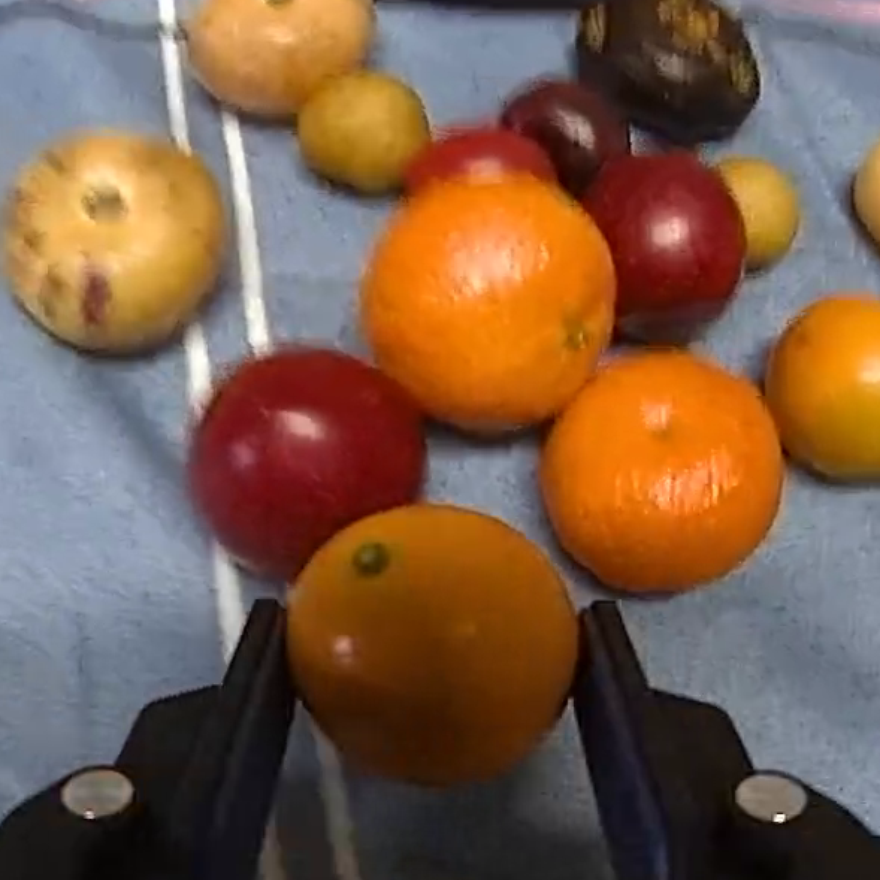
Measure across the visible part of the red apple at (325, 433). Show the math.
Real size ≈ 3.9 cm
Edges: (199, 513), (399, 387)
Size in the image = √((399 - 199)² + (513 - 387)²) = 236 px
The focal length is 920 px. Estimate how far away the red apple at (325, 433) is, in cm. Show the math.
Depth = focal length × real size / size in the image = 920 × 3.9 / 236 = 15.2 cm
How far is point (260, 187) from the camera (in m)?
0.202
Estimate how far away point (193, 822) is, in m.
0.075
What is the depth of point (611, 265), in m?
0.166
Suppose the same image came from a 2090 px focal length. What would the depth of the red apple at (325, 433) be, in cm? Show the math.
Depth = focal length × real size / size in the image = 2090 × 3.9 / 236 = 34.5 cm
